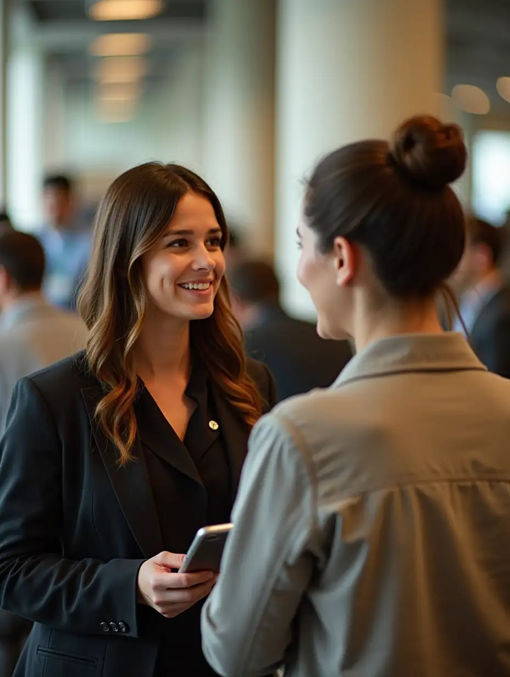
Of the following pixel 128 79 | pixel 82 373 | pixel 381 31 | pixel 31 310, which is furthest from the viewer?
pixel 128 79

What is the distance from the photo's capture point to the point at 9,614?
290 cm

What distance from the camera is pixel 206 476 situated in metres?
2.12

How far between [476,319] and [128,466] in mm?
3342

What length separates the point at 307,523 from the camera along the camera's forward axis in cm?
137

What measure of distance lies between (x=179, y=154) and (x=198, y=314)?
2459 centimetres

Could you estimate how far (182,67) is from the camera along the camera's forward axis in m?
22.3

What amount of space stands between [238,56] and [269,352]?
11.0 metres

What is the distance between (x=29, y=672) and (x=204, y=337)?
2.78 ft

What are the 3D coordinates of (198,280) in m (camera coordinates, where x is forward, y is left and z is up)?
(2.20, 0.13, 0.13)

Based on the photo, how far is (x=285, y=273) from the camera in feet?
24.8

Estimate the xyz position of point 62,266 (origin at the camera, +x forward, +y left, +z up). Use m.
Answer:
(6.95, 1.36, 0.51)

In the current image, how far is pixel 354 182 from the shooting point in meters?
1.45

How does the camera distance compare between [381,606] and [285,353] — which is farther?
[285,353]

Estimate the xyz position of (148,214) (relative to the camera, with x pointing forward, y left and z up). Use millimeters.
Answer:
(2148, 232, 272)

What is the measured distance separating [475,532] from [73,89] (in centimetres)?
2789

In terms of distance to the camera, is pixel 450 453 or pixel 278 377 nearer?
pixel 450 453

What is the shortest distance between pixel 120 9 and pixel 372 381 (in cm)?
1337

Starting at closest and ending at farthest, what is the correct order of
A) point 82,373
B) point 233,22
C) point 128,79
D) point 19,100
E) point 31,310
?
point 82,373, point 31,310, point 233,22, point 19,100, point 128,79

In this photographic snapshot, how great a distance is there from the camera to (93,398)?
6.85ft

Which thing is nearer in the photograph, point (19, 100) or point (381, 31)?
point (381, 31)

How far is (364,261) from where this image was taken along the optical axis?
146cm

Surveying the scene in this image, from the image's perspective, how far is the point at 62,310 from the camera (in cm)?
403
